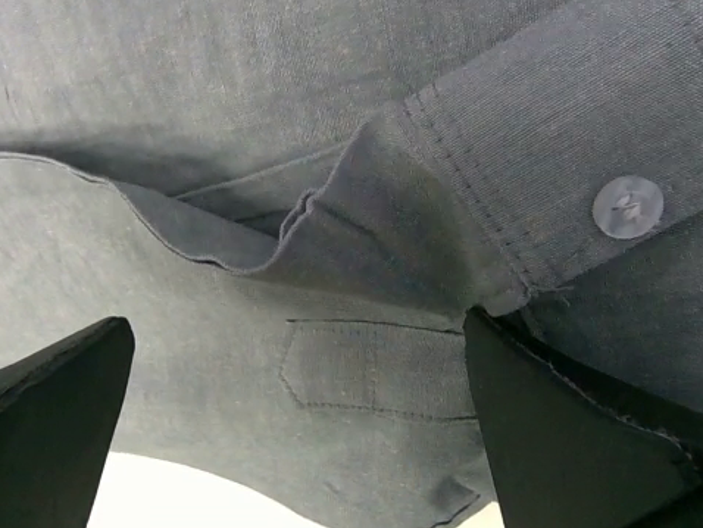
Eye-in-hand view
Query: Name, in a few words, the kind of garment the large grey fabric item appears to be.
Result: A long-sleeved shirt
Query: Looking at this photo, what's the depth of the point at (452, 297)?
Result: The point at (452, 297) sits about 5.3 inches away.
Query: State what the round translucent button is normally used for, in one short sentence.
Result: It is used to fasten two edges of fabric together.
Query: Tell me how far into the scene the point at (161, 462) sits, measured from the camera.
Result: About 9.4 inches from the camera.
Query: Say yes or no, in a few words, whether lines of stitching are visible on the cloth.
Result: Yes, stitching is visible.
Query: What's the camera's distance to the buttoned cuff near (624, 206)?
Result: The buttoned cuff near (624, 206) sits about 4.2 inches away.
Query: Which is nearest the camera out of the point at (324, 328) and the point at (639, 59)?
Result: the point at (639, 59)
